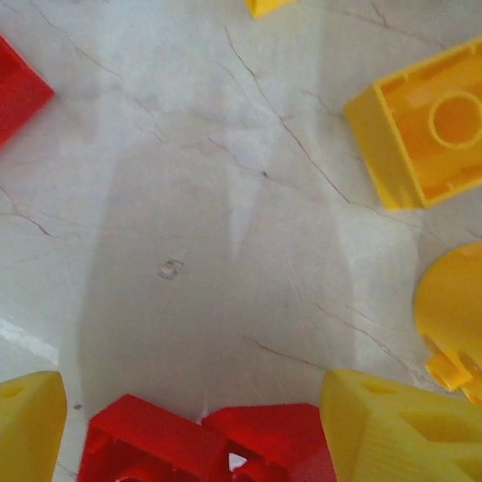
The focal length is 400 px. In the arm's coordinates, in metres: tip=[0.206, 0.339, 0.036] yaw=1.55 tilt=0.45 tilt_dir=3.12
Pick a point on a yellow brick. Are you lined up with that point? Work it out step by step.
Yellow brick: pixel (436, 121)
Going straight down, the gripper lands at: (190, 360)
Error right in the image ≈ 0.059 m
Error up in the image ≈ 0.063 m
Image right, in the arm's axes = (cos(yaw), sin(yaw)) = (cos(1.55), sin(1.55)) = (0.021, 1.000)
Image up, in the arm's axes = (-sin(yaw), cos(yaw)) = (-1.000, 0.021)
Move = error right × image right + error up × image up = 0.059 × (0.021, 1.000) + 0.063 × (-1.000, 0.021) = (-0.062, 0.060) m
Target = tip + move = (0.206, 0.339) + (-0.062, 0.060) = (0.144, 0.399) m
Distance to move = √((-0.062)² + 0.060²) = 0.086 m
Lined up (within 0.02 m)? 0.086 ≥ 0.02, so no
